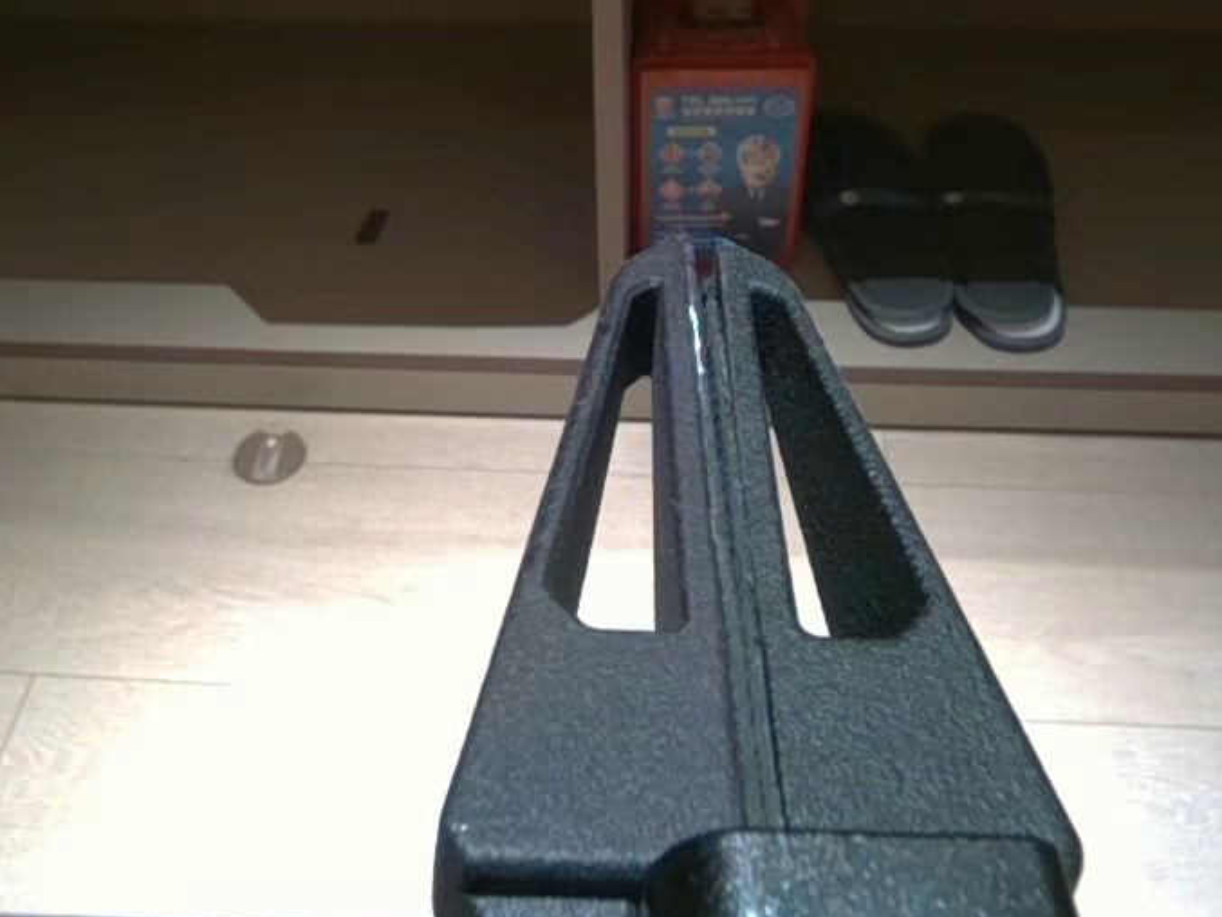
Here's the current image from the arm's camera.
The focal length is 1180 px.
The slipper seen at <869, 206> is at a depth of 100 centimeters.
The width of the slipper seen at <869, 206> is 10 centimeters.
